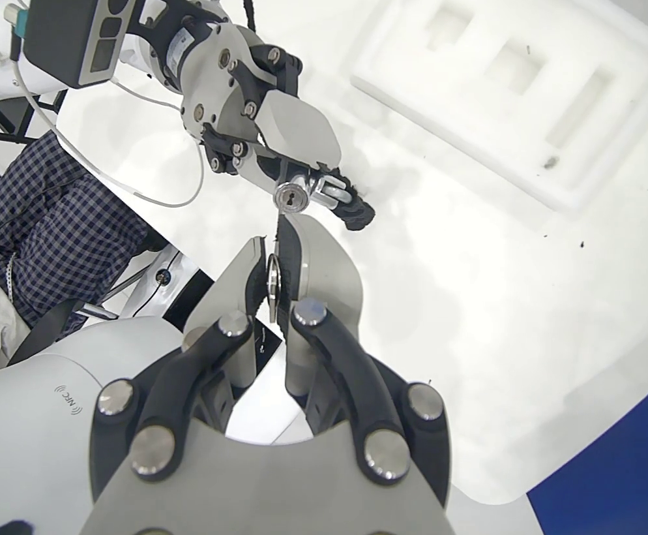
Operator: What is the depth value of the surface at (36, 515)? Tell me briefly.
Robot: It's 22.0 cm away.
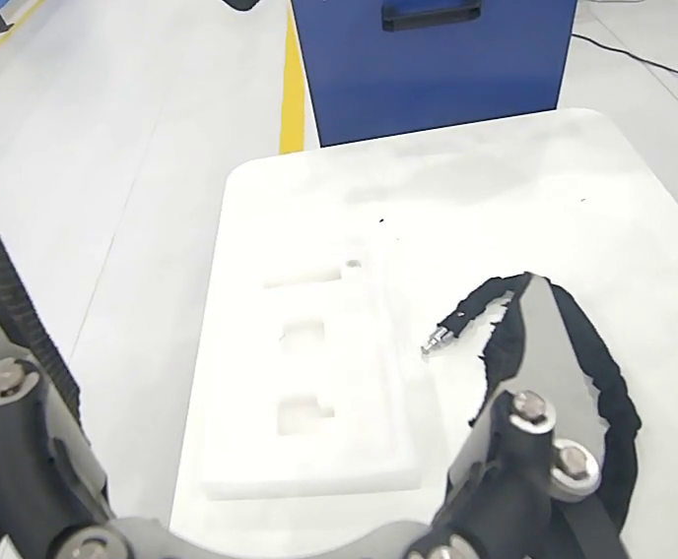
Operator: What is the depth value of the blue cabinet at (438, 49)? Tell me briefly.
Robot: It's 73.7 cm away.
